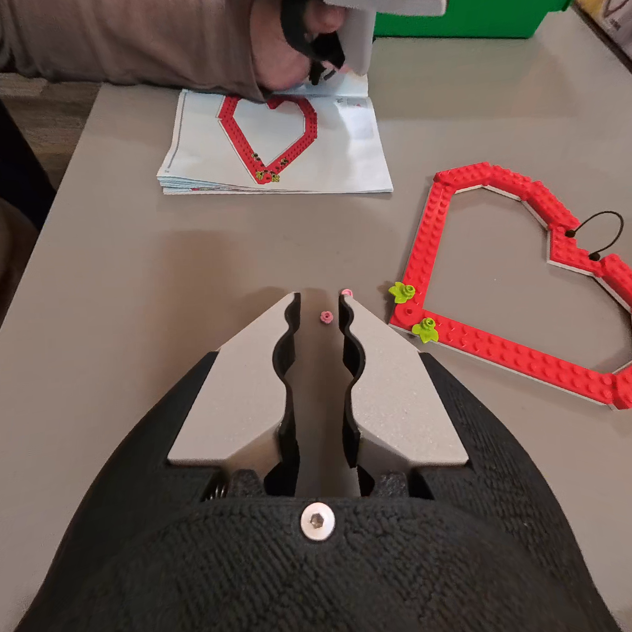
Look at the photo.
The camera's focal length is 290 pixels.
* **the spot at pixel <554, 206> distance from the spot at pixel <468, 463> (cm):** 24.4
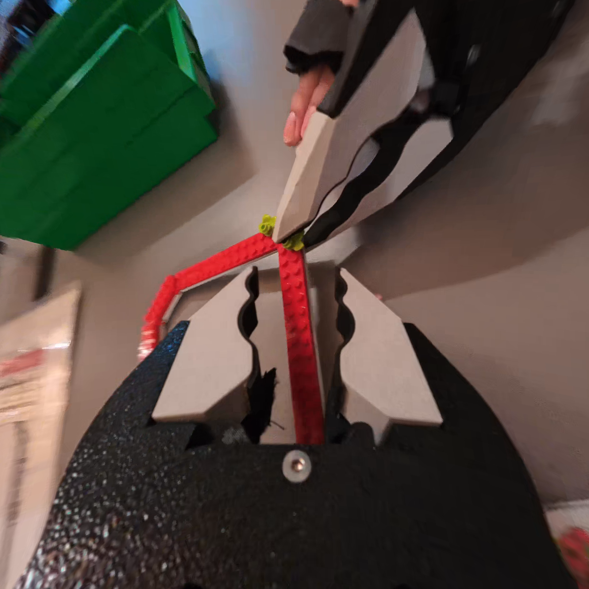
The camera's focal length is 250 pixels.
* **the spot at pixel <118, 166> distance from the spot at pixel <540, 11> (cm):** 32.6
